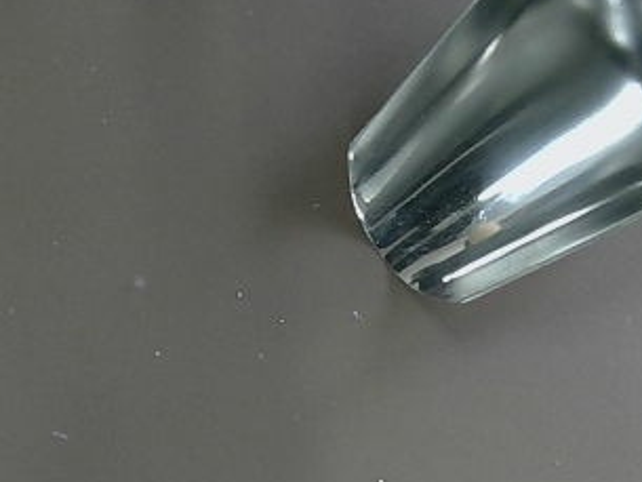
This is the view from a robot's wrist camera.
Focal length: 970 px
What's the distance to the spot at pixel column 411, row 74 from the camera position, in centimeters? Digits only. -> 34.1
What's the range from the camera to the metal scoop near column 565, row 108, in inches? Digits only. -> 13.1
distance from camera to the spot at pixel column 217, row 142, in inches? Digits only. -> 14.8
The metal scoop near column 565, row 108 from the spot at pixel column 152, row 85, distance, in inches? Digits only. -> 6.1
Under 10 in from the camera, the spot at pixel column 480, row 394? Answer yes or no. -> no
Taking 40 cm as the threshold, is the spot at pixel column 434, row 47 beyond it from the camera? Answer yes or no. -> no
